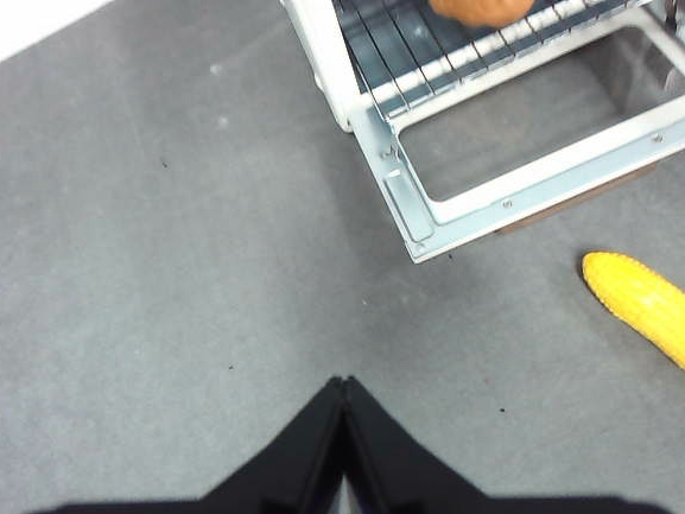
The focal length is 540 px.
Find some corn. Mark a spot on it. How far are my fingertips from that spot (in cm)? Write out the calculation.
Where the fingertips would meet: at (346, 415), depth ≈ 12.3 cm
Corn: at (678, 323), depth ≈ 37.1 cm
Ahead = object depth - fingertip depth = 37.1 - 12.3 = 24.8 cm
Right of the fingertips ≈ 22.9 cm
Down from the fingertips ≈ -0.4 cm
Distance = √(ahead² + right² + down²) = √(24.8² + 22.9² + (-0.4)²) = 33.8 cm
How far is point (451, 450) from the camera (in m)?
0.415
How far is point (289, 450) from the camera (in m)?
0.092
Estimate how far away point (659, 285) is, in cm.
38.2
